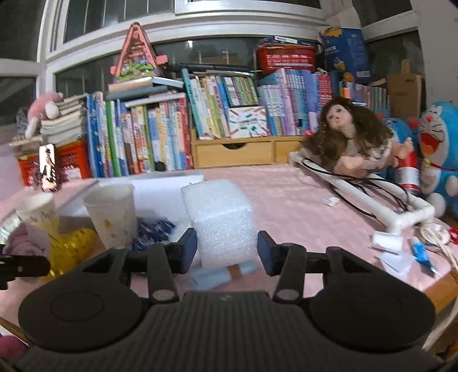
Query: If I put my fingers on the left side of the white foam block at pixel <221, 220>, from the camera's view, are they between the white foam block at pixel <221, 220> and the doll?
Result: no
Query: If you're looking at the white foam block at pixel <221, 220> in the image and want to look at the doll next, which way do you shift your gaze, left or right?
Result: right
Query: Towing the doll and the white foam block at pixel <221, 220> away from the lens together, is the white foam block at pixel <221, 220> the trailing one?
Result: yes
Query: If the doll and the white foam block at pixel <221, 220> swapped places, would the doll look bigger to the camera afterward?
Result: yes
